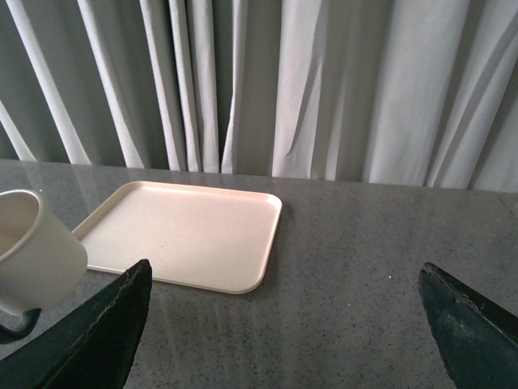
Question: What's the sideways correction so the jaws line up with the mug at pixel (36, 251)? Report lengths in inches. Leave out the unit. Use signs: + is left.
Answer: 6.7

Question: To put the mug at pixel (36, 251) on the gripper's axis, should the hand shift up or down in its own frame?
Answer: down

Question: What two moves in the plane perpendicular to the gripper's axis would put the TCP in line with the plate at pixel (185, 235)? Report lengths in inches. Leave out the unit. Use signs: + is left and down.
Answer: [4.8, 9.0]

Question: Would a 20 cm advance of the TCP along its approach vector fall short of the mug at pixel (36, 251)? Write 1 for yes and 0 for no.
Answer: 0

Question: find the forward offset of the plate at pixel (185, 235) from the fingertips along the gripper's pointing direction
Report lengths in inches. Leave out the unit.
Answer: 12.8

